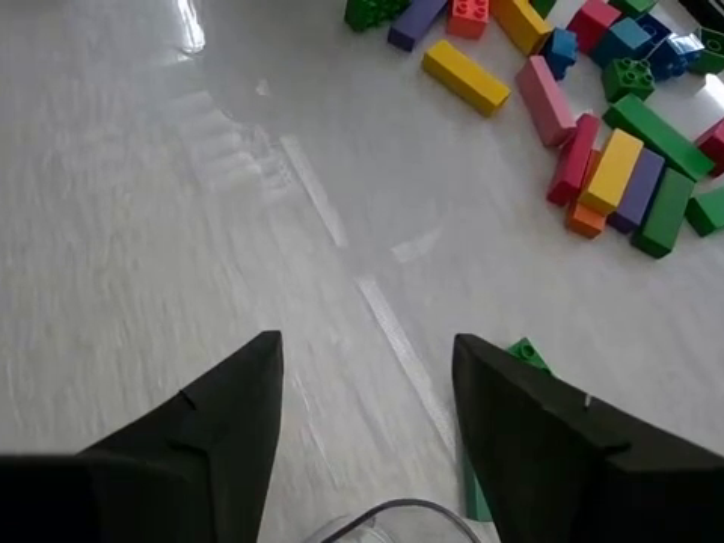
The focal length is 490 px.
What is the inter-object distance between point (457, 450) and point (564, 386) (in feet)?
0.789

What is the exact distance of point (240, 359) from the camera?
87 millimetres

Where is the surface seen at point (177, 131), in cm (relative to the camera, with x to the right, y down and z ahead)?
(-13.8, -10.4, 35.6)

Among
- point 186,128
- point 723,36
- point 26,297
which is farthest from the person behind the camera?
point 723,36

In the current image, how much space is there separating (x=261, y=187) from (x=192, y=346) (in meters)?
0.123

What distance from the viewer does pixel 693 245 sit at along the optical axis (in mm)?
397

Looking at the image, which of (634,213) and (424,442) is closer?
(424,442)

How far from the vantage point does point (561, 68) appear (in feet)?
1.401

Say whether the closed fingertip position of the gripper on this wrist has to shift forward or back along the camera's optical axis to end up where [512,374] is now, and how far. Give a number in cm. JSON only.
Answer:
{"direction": "back", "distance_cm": 2.3}

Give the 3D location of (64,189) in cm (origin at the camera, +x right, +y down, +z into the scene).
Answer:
(-20.5, -5.7, 32.1)

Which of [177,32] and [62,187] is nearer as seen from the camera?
[62,187]

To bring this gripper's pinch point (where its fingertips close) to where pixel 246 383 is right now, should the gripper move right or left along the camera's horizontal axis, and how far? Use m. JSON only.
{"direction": "left", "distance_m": 0.021}

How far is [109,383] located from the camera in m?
0.278

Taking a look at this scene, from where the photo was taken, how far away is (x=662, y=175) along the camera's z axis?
0.398 meters

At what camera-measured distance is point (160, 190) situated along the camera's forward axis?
334 millimetres

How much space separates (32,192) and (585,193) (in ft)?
1.270

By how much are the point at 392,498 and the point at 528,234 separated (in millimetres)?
211

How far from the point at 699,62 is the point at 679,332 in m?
0.271

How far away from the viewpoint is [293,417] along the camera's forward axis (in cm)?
29.0

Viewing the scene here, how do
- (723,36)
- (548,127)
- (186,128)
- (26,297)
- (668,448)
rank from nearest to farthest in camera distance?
1. (668,448)
2. (26,297)
3. (186,128)
4. (548,127)
5. (723,36)

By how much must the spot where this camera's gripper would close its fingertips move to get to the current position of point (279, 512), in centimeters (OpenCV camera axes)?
(-4.8, 11.5, 15.9)

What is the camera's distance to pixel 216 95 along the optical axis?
375mm

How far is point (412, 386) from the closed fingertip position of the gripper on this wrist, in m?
0.211

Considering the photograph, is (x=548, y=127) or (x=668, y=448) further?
(x=548, y=127)

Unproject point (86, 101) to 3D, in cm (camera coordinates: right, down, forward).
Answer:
(-20.7, -12.8, 35.2)

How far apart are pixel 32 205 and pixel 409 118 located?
11.21 inches

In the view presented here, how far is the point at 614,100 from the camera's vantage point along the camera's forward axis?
44.6 centimetres
